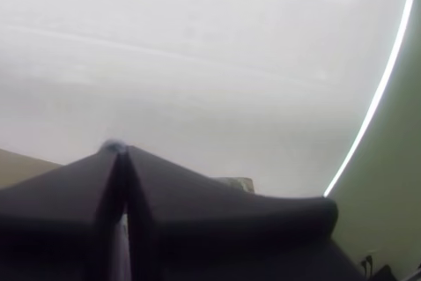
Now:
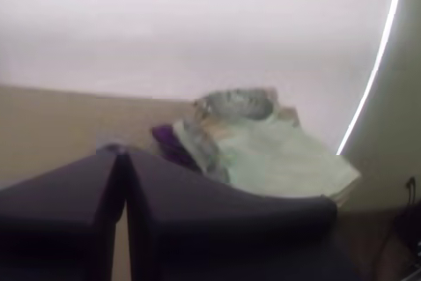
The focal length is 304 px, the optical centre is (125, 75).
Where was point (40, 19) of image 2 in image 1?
out of view
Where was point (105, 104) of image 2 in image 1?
[14, 166]
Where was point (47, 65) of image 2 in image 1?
out of view
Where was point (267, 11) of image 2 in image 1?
[242, 70]
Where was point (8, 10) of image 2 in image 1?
out of view
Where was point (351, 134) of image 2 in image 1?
hidden
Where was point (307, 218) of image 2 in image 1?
on the gripper
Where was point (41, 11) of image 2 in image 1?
out of view
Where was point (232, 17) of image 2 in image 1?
[196, 73]
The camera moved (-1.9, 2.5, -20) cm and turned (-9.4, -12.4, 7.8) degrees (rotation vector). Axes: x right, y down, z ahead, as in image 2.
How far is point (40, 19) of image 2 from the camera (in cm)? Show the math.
Same point in image 1: out of view, so can't triangulate
Depth by eye ≈ 89.1 cm
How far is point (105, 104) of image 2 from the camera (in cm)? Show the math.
Same point in image 1: (14, 166)
Lens distortion: too large to triangulate
Depth by eye ≈ 79.7 cm
